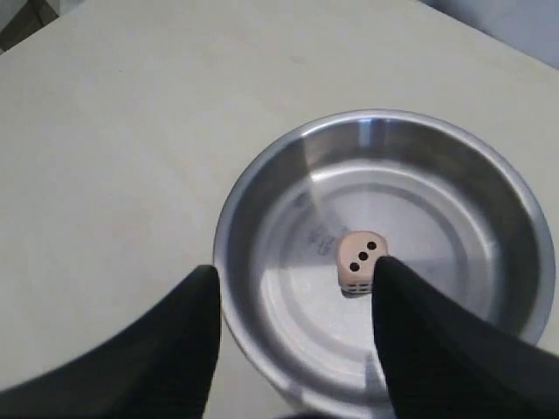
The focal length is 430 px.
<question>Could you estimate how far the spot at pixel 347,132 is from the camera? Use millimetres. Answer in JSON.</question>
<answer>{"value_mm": 291}</answer>
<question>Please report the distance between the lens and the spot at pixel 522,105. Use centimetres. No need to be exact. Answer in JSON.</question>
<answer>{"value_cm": 32}</answer>
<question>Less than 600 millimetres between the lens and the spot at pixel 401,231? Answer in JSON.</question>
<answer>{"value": true}</answer>
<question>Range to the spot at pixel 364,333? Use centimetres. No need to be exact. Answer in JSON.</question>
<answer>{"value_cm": 26}</answer>
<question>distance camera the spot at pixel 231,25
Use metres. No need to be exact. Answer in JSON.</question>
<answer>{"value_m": 0.42}</answer>
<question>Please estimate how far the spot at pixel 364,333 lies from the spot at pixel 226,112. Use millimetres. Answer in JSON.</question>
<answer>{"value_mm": 208}</answer>
